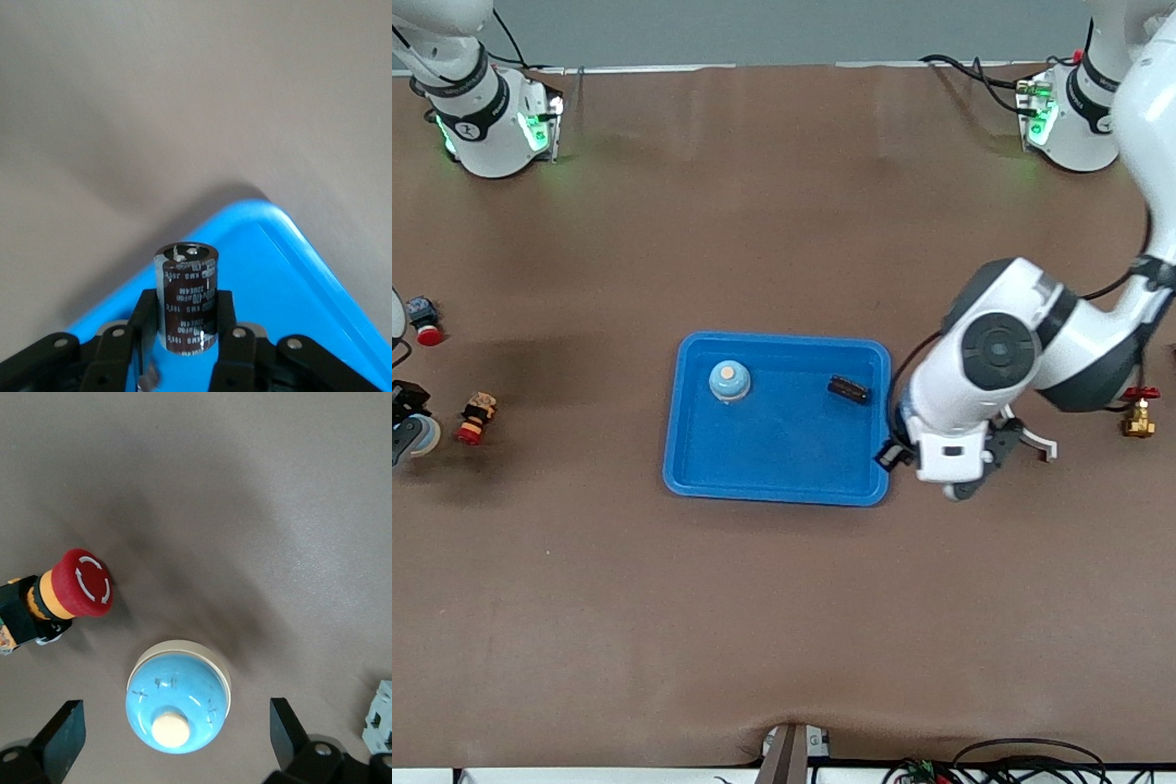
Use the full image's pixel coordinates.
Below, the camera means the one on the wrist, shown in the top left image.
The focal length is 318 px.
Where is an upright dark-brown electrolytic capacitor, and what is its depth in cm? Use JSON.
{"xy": [186, 286], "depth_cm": 13.7}
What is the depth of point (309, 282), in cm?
27.7
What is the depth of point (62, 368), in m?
0.104
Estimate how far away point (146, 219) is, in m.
0.268
